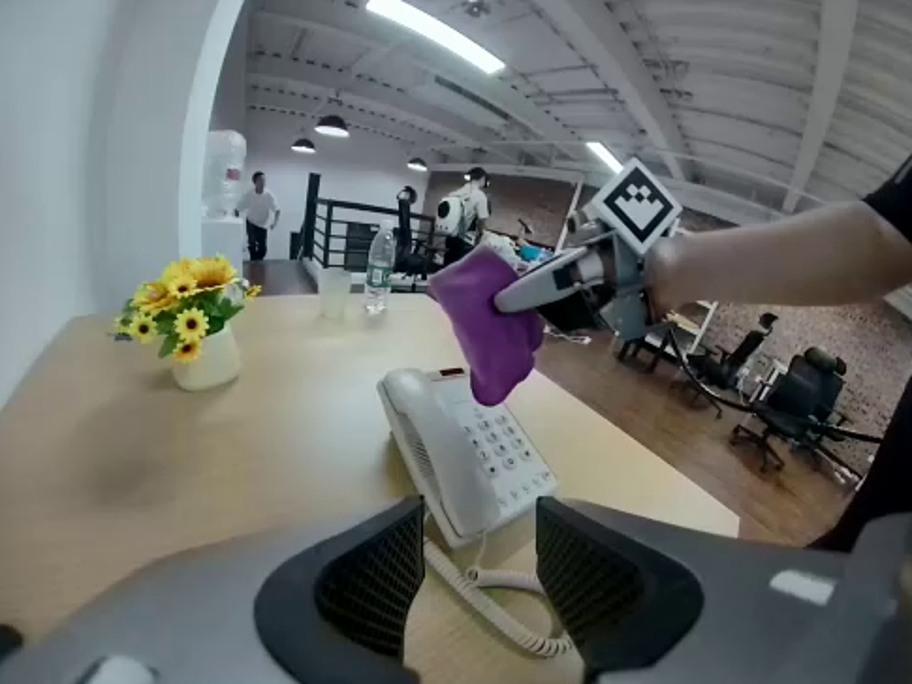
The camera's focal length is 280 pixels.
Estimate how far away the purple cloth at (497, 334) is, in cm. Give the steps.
True size ≈ 12.9 cm
Edge pixels: (465, 258), (518, 383)
Size in the image = √((518 - 465)² + (383 - 258)²) = 136 px
Depth = focal length × true size / size in the image = 280 × 12.9 / 136 = 26.6 cm
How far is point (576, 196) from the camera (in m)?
4.731
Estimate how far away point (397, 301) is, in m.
0.832
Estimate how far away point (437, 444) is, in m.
0.276
